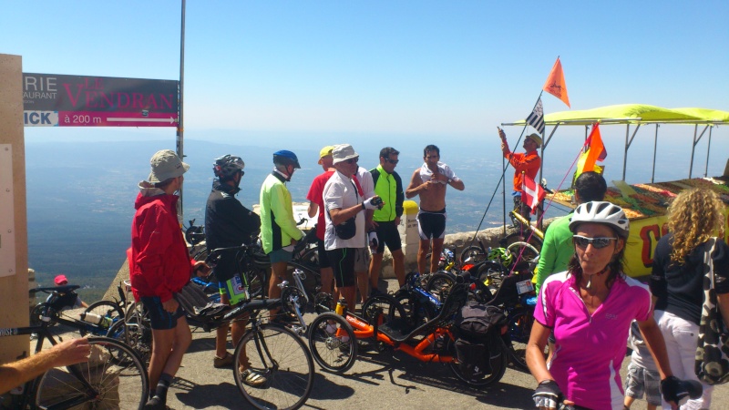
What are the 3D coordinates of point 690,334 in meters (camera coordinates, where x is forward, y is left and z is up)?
(3.39, -2.06, -0.82)

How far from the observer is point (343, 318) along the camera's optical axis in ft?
16.5

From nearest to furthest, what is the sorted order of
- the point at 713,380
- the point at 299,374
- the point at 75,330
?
the point at 713,380 < the point at 299,374 < the point at 75,330

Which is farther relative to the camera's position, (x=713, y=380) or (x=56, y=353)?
(x=713, y=380)

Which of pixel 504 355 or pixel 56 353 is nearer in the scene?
pixel 56 353

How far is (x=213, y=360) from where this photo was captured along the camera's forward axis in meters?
5.33

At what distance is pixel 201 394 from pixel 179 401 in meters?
0.20

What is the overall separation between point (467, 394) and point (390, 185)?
3.17 metres

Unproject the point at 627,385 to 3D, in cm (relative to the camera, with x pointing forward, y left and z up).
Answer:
(396, -194, -134)

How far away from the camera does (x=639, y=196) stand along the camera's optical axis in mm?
9453

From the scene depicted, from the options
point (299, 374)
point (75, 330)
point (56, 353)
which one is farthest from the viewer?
point (75, 330)

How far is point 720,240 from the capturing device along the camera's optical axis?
3383 millimetres

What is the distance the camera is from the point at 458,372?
4953 millimetres

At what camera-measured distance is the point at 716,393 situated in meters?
4.89

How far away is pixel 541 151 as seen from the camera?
8797 millimetres

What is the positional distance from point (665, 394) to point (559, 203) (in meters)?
6.01

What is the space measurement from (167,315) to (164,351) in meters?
0.29

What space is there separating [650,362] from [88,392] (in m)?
4.00

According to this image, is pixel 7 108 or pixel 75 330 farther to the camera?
pixel 75 330

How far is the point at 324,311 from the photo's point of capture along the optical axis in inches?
212

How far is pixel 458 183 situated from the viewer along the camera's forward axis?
798cm

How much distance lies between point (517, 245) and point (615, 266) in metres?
5.82

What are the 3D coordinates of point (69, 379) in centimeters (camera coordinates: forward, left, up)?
(384, 212, -125)
